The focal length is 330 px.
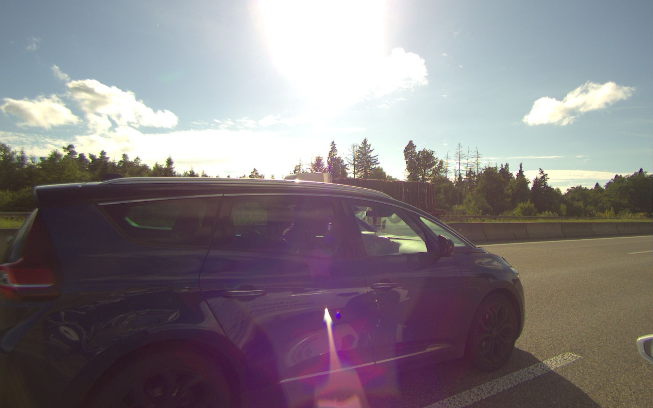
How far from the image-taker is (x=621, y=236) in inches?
716

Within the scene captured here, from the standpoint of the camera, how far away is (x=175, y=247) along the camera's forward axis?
1.85 m

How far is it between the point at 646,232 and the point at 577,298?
23.0 meters

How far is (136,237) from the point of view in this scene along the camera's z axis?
8.61ft

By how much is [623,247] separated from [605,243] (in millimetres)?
1475

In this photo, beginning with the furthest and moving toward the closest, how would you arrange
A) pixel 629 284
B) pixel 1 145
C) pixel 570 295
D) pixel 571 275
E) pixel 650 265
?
pixel 1 145 → pixel 650 265 → pixel 571 275 → pixel 629 284 → pixel 570 295

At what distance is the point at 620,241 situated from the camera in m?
15.3

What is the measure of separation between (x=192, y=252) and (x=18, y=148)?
250ft

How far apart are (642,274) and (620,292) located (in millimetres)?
2509

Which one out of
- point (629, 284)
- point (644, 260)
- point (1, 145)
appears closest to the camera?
point (629, 284)

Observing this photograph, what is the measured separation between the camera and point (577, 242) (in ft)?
48.3

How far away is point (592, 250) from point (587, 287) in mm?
7315

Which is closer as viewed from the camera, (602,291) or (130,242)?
(130,242)

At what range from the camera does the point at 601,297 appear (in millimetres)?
5724

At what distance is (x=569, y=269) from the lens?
8.28 meters

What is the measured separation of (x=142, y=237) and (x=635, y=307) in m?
6.74

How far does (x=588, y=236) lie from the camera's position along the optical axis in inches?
709

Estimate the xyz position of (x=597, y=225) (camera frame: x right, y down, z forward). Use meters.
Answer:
(17.58, 1.19, 21.92)

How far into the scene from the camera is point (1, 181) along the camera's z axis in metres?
52.1

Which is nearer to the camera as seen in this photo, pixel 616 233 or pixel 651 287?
pixel 651 287

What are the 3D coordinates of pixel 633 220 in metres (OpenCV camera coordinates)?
(22.50, 0.97, 24.73)

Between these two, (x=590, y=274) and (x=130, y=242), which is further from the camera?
(x=590, y=274)

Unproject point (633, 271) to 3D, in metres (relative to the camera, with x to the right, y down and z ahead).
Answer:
(7.36, 1.50, 8.11)
